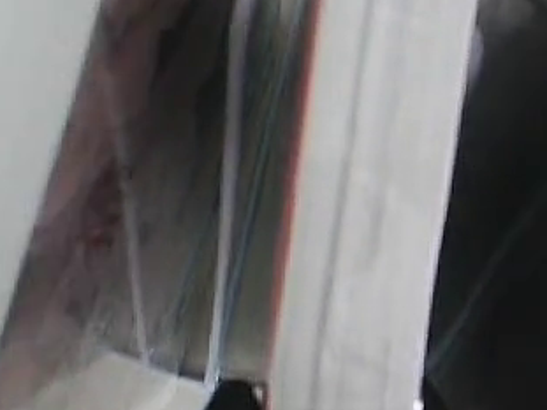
Q: what depth is the surface at column 298, row 400 at
Answer in cm. Just the number.
A: 8.5
Q: From the viewpoint of this shot, is the surface at column 366, row 333 under 6 cm away? (yes/no)
A: no
Q: How far away from the viewer does the surface at column 419, row 233 sit in cm? Just the number.
A: 8.5
Q: What depth does the camera see the surface at column 401, row 182 at in cm? Just the number.
A: 8.5
Q: Quick one: depth of the surface at column 345, row 351 in cm? Just the number.
A: 8.5
Q: Depth of the surface at column 370, row 391 from the viewer in cm? Just the number.
A: 8.5
Q: Depth to the surface at column 364, row 382, please. Answer in cm. Just the number.
A: 8.5
